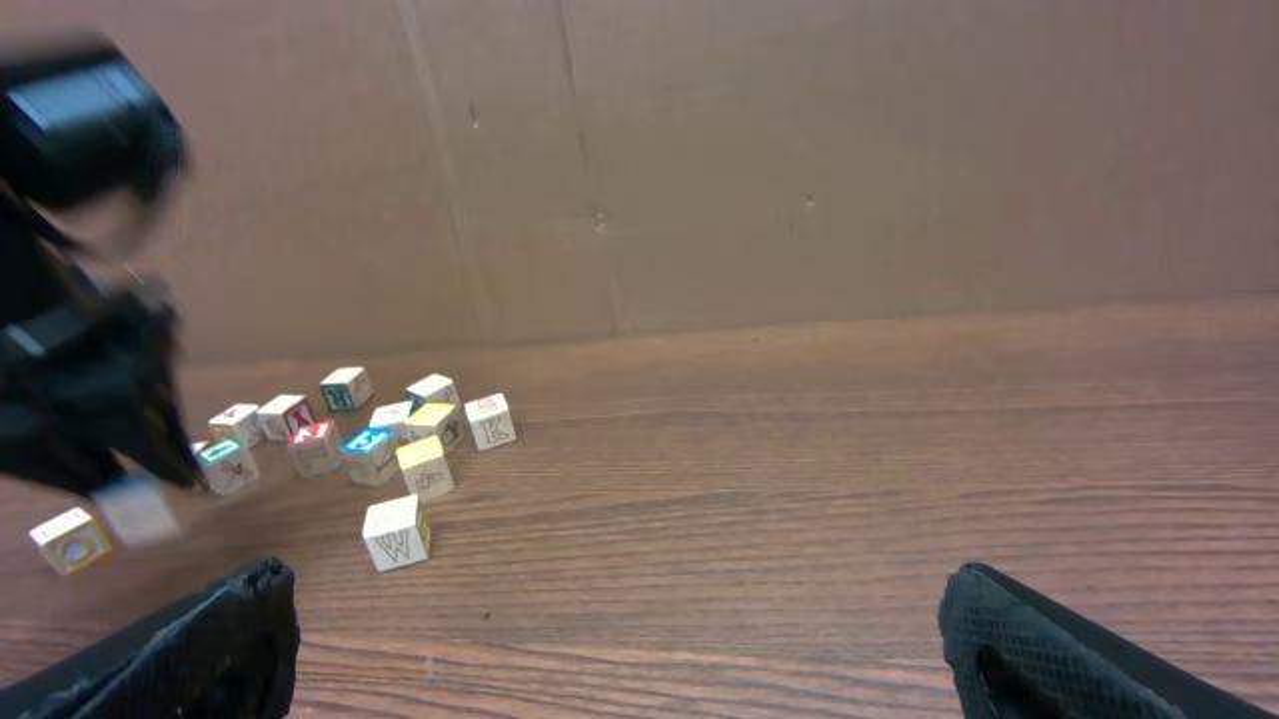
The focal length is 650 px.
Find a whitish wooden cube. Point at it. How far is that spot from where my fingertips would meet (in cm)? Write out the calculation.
Where the fingertips would meet: at (632, 595), depth ≈ 9.5 cm
Whitish wooden cube: at (72, 542), depth ≈ 43.5 cm
Forward = object depth - fingertip depth = 43.5 - 9.5 = 34.0 cm
Right of the fingertips ≈ -37.9 cm
Down from the fingertips ≈ 9.1 cm
Total distance = √(forward² + right² + down²) = √(34.0² + (-37.9)² + 9.1²) = 51.7 cm
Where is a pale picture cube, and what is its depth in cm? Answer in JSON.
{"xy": [348, 386], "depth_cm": 58.6}
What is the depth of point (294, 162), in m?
0.65
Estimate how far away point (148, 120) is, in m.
0.29
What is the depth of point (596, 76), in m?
0.56
